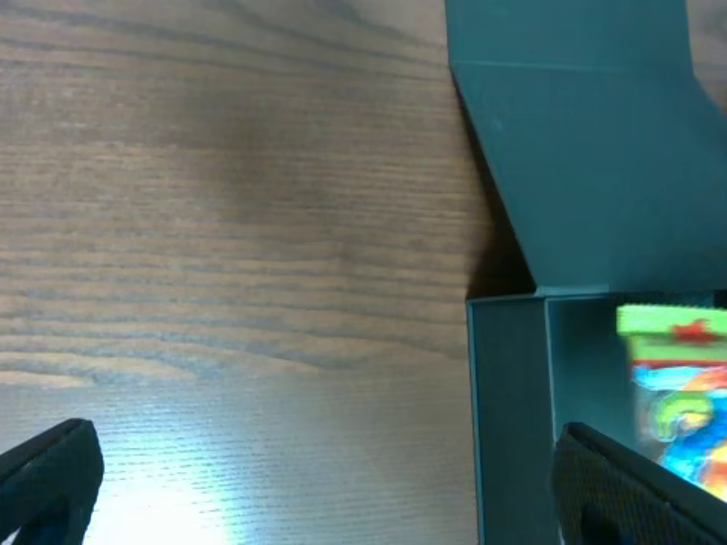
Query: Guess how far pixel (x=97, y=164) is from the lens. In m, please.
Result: 0.283 m.
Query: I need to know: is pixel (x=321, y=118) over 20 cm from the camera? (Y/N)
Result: Y.
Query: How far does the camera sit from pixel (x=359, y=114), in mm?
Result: 328 mm.
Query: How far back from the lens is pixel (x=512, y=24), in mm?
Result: 362 mm.
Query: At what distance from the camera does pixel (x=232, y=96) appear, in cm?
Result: 30.7 cm.
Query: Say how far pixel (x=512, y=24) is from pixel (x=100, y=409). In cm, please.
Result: 37.7 cm.
